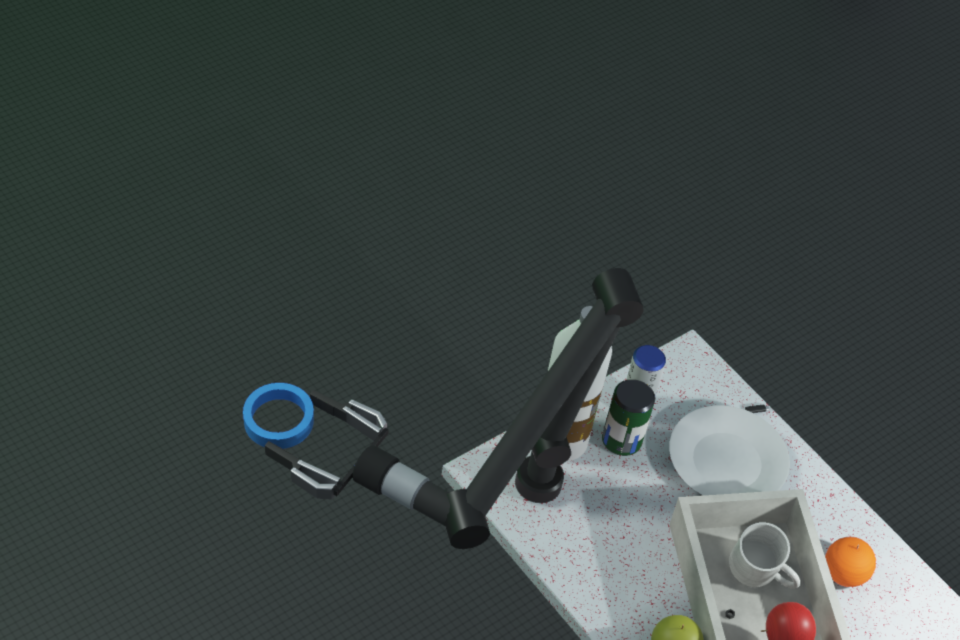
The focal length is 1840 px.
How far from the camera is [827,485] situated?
2.95m

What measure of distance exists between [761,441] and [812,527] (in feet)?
0.72

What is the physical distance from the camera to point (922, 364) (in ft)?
13.26

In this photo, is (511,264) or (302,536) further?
(511,264)

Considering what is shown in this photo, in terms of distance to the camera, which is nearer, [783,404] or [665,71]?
[783,404]

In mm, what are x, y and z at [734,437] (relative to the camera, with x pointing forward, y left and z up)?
(2987, -412, -190)

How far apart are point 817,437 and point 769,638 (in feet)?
4.11

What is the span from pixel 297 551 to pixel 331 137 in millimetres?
1141

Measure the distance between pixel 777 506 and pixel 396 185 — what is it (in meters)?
1.62

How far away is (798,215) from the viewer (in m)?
4.30

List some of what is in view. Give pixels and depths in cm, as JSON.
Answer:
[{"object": "can", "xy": [628, 417], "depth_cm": 286.3}]

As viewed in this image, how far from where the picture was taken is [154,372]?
12.437 ft

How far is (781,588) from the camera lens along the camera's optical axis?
9.221ft

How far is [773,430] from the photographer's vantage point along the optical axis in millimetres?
2983

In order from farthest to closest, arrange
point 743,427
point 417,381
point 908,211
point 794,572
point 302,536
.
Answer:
point 908,211 → point 417,381 → point 302,536 → point 743,427 → point 794,572

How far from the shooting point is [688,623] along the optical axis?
2.67 meters

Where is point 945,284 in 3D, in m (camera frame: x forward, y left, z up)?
(4.205, -1.062, 0.081)

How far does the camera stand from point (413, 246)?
4.10m
